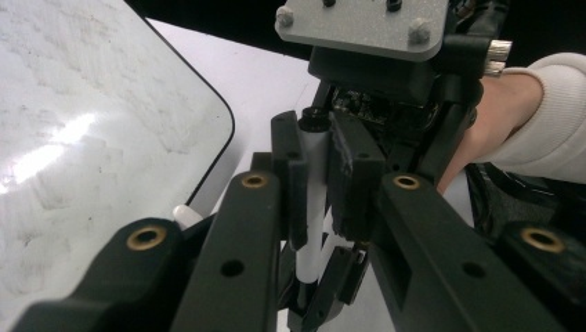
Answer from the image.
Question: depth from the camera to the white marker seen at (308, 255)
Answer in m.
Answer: 0.122

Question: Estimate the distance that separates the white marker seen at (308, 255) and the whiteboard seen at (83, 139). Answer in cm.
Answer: 15.3

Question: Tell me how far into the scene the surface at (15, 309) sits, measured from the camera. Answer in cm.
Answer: 13.6

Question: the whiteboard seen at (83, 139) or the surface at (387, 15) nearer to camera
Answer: surface at (387, 15)

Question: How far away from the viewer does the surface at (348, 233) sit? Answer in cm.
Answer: 9.0

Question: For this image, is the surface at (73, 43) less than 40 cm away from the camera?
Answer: Yes

